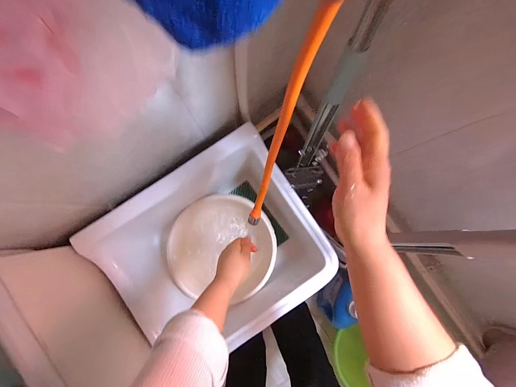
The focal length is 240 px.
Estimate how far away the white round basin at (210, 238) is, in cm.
76.7
